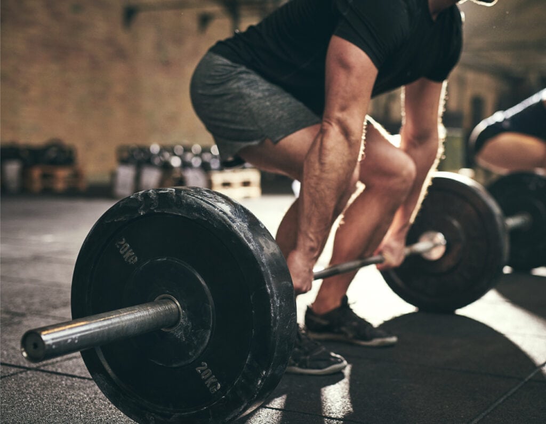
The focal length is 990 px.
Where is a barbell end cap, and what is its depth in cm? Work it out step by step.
Position in the image: (32, 347)
Opposite edges: (28, 330), (37, 362)
Size in pixels = sqrt((37 - 28)**2 + (362 - 330)**2) = 33 px
Physical size ~ 5.5 cm
Depth = focal length * physical size / size in pixels = 990 * 5.5 / 33 = 165.0 cm
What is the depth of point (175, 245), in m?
1.897
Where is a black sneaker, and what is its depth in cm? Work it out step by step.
Position in the image: (345, 328)
Opposite edges: (305, 318), (396, 340)
Size in pixels = sqrt((396 - 305)**2 + (340 - 318)**2) = 94 px
Physical size ~ 24.7 cm
Depth = focal length * physical size / size in pixels = 990 * 24.7 / 94 = 260.1 cm
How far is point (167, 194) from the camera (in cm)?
188.3
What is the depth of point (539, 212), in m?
3.662
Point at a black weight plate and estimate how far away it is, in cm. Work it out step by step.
Position in the image: (462, 247)
Opposite edges: (429, 311), (477, 183)
Size in pixels = sqrt((477 - 429)**2 + (311 - 183)**2) = 137 px
Physical size ~ 40.7 cm
Depth = focal length * physical size / size in pixels = 990 * 40.7 / 137 = 294.1 cm
